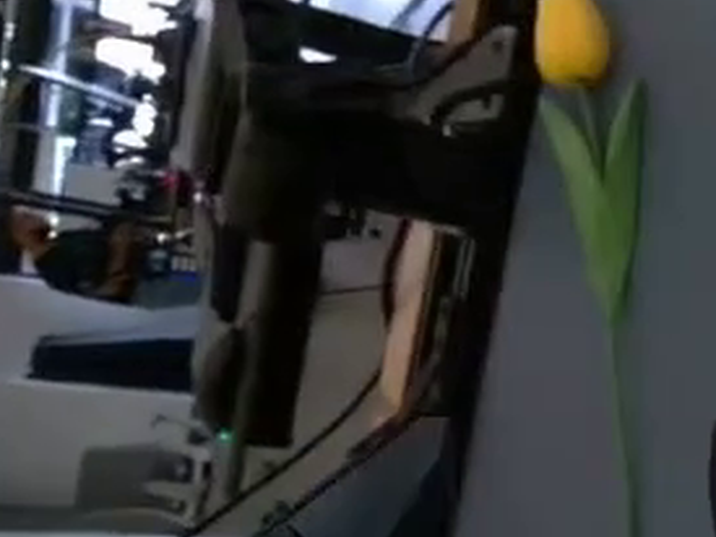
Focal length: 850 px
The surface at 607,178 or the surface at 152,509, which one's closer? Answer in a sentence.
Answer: In the comparison between the surface at 152,509 and the surface at 607,178, the closer to the camera is the surface at 607,178.
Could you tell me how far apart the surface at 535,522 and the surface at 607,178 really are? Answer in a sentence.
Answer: Between the surface at 535,522 and the surface at 607,178, the distance is 6.3 in.
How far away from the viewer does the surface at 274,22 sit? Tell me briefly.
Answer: The surface at 274,22 is at a depth of 21.2 in.
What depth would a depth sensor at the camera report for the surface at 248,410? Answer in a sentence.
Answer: Relative to the camera, the surface at 248,410 sits at a depth of 34.4 in.
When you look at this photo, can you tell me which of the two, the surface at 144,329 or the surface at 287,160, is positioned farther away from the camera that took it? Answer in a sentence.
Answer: Of the pair the surface at 144,329 and the surface at 287,160, the one farther out is the surface at 144,329.
